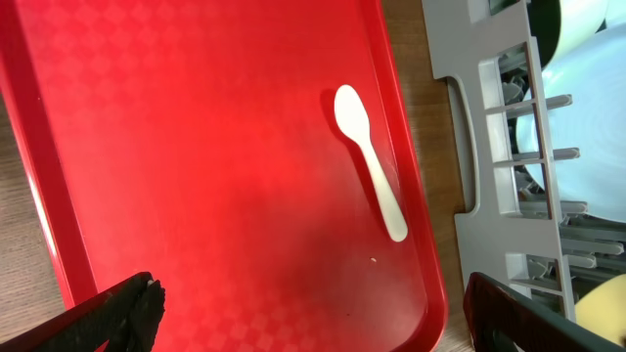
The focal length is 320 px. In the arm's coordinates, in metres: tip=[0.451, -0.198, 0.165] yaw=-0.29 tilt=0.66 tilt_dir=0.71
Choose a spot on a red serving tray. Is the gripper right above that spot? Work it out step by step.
Red serving tray: at (199, 176)
Spot straight below the gripper: (226, 235)
Offset right in the image ≈ -0.023 m
Offset up in the image ≈ 0.046 m
Image right, in the arm's axes = (cos(yaw), sin(yaw)) = (cos(-0.29), sin(-0.29)) = (0.958, -0.286)
Image up, in the arm's axes = (-sin(yaw), cos(yaw)) = (0.286, 0.958)
Move = offset right * image right + offset up * image up = -0.023 * (0.958, -0.286) + 0.046 * (0.286, 0.958) = (-0.009, 0.051) m
New position = tip + move = (0.451, -0.198) + (-0.009, 0.051) = (0.442, -0.147) m
Distance to move = sqrt((-0.009)^2 + 0.051^2) = 0.052 m
Lined up (within 0.02 m)? 0.052 >= 0.02, so no
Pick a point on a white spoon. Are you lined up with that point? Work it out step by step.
White spoon: at (350, 115)
Spot straight below the gripper: (226, 235)
Offset right in the image ≈ 0.107 m
Offset up in the image ≈ 0.107 m
Image right, in the arm's axes = (cos(yaw), sin(yaw)) = (cos(-0.29), sin(-0.29)) = (0.958, -0.286)
Image up, in the arm's axes = (-sin(yaw), cos(yaw)) = (0.286, 0.958)
Move = offset right * image right + offset up * image up = 0.107 * (0.958, -0.286) + 0.107 * (0.286, 0.958) = (0.133, 0.072) m
New position = tip + move = (0.451, -0.198) + (0.133, 0.072) = (0.584, -0.126) m
Distance to move = sqrt(0.133^2 + 0.072^2) = 0.151 m
Lined up (within 0.02 m)? 0.151 >= 0.02, so no
